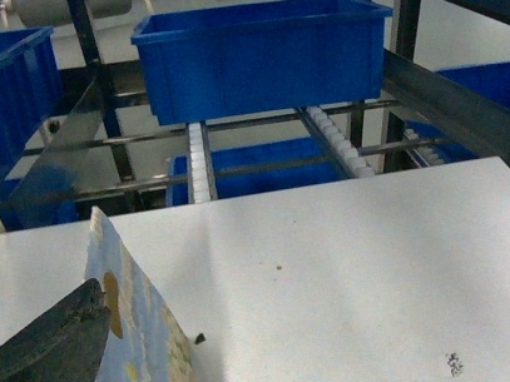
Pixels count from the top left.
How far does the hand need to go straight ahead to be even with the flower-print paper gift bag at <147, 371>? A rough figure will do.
approx. 11 centimetres
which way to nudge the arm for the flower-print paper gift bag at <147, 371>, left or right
left
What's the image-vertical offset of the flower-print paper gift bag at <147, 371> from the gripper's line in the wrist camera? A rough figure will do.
down by 15 centimetres
